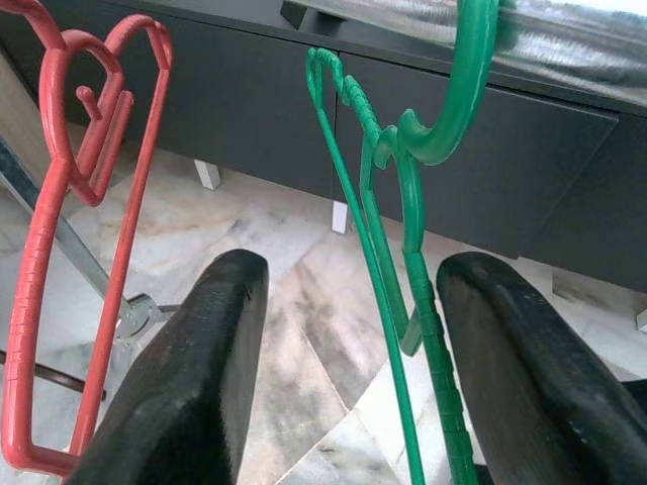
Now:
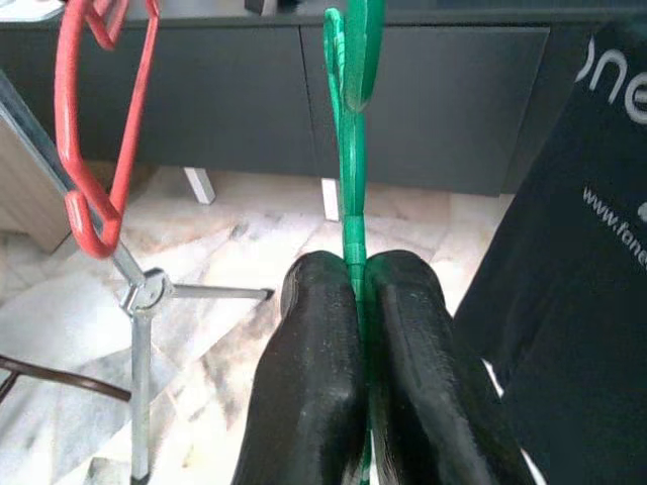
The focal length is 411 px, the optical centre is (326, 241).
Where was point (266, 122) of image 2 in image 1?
[284, 136]
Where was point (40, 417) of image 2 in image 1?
hidden
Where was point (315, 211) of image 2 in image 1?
[322, 219]
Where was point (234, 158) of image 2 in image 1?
[244, 161]
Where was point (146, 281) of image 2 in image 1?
[130, 310]
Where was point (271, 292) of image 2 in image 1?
hidden
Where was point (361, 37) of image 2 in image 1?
moved
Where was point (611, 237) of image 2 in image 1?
out of view
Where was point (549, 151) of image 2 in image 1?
moved
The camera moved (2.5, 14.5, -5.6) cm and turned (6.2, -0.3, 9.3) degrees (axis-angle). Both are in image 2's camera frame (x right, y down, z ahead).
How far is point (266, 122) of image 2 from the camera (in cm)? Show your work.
Match in image 1: (284, 136)
Lens distortion: small
With the camera's turn undone = (284, 136) rotated by (-6.2, 0.3, -9.3) degrees = (274, 190)
Disparity in y = 190 − 122 = 68 px
Pixels from centre = 190 − 241 = -51 px
Depth = (focal length × move down − pixels from centre × move ahead) ÷ disparity = (411 × 14.5 − (-51) × (-5.6)) ÷ 68 = (5959.5 − 285.6) ÷ 68 = 5673.9 ÷ 68 = 83.4 cm
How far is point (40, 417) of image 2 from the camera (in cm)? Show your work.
Match in image 1: hidden, so can't triangulate
Depth ≈ 84.8 cm
